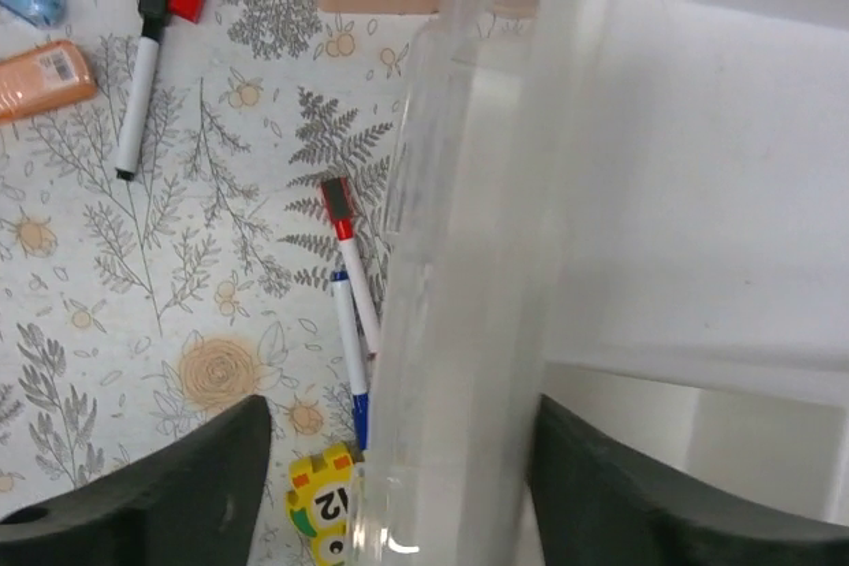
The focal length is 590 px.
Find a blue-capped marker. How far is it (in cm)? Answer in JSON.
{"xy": [342, 287], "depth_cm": 34.0}
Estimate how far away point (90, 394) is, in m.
0.321
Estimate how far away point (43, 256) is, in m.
0.307
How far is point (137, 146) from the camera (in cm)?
30.3
